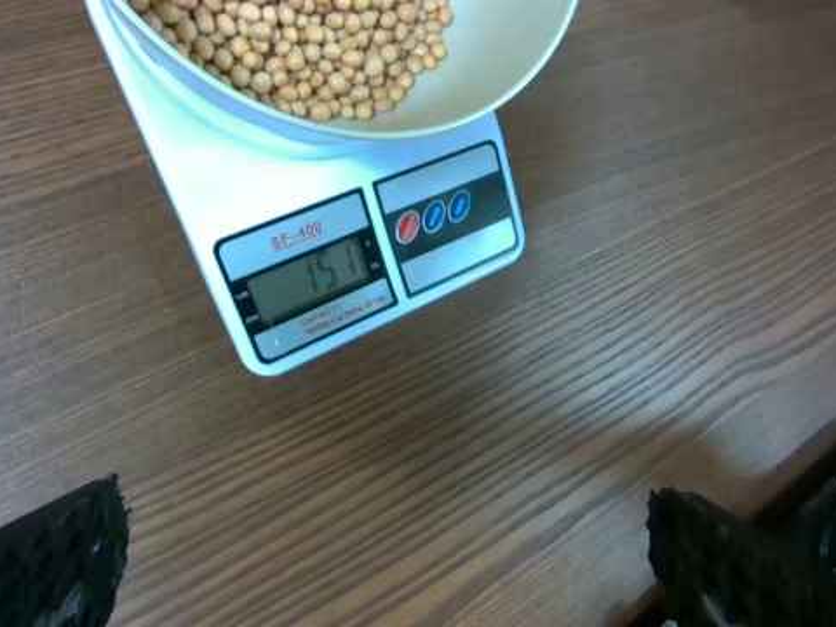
1. How far would the fingers have to move in a straight line to touch the scale at pixel (343,229) (cm)? No need to be exact.
about 17 cm
2. Which direction and how far sideways to align the fingertips with the display at pixel (298,286) (cm)? No need to be exact.
left by 4 cm
3. Question for the scene: gripper goes 22 cm ahead in its facing direction — is the display at pixel (298,286) still beyond it? (yes/no)
no
